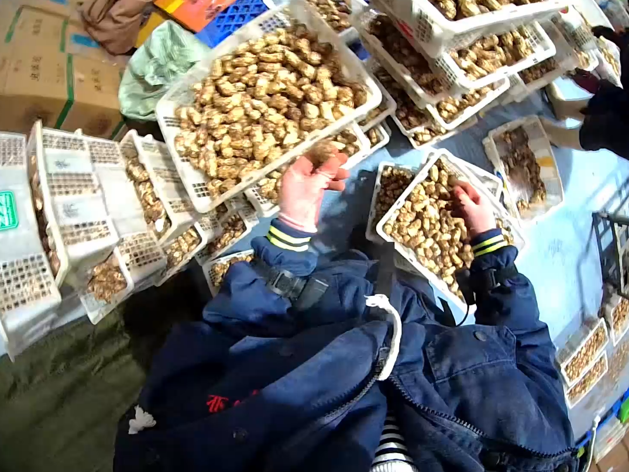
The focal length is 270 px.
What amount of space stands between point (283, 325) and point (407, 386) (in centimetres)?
20.6

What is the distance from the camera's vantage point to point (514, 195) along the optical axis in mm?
1060

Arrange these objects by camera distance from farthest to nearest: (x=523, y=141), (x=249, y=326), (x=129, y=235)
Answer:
(x=523, y=141), (x=129, y=235), (x=249, y=326)

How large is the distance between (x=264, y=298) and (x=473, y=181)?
0.764 metres

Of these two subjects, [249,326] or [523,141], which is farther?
[523,141]

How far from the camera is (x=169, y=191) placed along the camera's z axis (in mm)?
656

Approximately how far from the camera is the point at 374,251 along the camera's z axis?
1352 mm

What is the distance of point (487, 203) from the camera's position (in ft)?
1.289

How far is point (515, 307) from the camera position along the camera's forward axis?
318 millimetres

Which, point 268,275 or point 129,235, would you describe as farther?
point 129,235

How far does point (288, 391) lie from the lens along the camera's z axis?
0.522 feet

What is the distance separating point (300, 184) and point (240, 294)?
16.9cm

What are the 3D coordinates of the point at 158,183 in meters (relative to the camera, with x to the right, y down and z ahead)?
(-0.428, -0.145, 0.623)

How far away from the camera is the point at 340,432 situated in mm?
139

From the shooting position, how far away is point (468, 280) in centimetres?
40.7

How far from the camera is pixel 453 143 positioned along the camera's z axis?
1.068 metres

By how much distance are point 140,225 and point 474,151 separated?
4.616ft

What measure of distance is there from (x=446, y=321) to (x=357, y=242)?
89.7 centimetres

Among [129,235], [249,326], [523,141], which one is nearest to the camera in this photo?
[249,326]

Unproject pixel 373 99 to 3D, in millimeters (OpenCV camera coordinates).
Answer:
(112, -258, 446)

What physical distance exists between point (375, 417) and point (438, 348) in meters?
0.101

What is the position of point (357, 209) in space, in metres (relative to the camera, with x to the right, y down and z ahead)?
(0.211, -0.128, 1.278)
